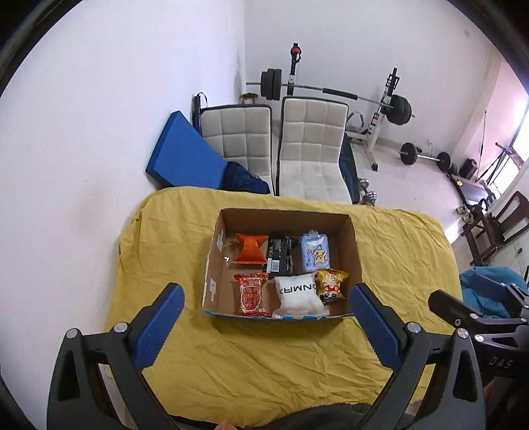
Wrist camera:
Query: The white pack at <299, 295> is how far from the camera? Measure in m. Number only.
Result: 0.422
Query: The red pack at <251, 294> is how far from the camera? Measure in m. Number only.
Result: 0.449
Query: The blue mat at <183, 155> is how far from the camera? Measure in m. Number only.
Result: 0.724
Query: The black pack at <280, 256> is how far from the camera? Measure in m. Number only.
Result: 0.516
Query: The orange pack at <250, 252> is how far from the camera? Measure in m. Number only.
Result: 0.487
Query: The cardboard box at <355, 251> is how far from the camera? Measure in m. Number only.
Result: 0.439
